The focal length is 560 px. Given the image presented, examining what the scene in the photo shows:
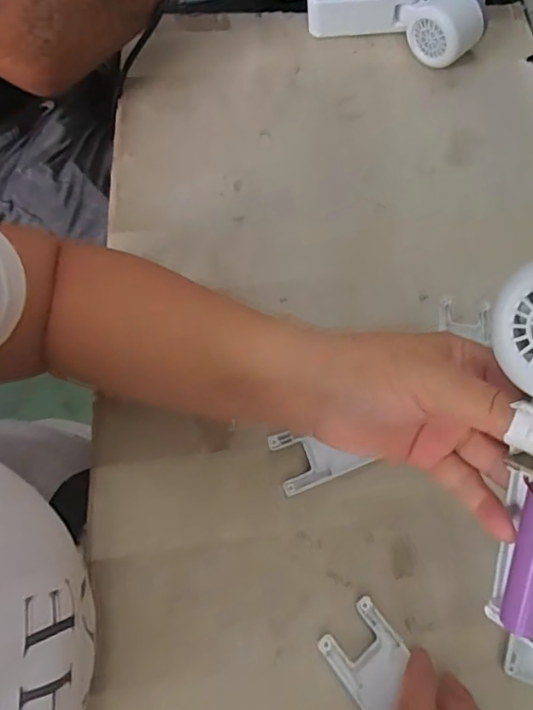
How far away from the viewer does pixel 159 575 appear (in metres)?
0.365

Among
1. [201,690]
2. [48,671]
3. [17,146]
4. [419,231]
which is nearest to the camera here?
[48,671]

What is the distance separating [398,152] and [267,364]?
289 millimetres

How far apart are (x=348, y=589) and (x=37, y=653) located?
0.185 meters

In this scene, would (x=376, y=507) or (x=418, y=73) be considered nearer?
(x=376, y=507)

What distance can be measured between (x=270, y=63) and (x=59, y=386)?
0.383m

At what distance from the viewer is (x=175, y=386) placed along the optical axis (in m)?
0.301

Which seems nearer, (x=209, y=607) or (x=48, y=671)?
(x=48, y=671)

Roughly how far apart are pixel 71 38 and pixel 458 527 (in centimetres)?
43.1

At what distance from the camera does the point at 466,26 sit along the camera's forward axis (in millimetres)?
444

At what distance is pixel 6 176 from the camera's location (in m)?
0.636

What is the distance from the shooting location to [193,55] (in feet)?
1.634

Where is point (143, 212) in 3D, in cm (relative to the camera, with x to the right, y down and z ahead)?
(-9.7, -11.6, 44.8)

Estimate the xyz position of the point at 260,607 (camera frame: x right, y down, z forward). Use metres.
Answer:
(-0.001, 0.148, 0.357)

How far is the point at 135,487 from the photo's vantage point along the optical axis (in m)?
0.386

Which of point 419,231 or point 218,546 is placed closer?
point 218,546

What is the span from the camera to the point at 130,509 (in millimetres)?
381

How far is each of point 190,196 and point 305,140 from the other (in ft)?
0.366

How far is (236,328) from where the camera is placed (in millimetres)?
282

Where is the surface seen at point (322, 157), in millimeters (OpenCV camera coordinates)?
(48, -170, 458)

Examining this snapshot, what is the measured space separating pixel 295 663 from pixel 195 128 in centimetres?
40.1

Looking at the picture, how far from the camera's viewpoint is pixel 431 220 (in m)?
0.443

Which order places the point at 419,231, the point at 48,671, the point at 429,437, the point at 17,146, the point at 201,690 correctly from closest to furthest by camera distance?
the point at 48,671
the point at 429,437
the point at 201,690
the point at 419,231
the point at 17,146
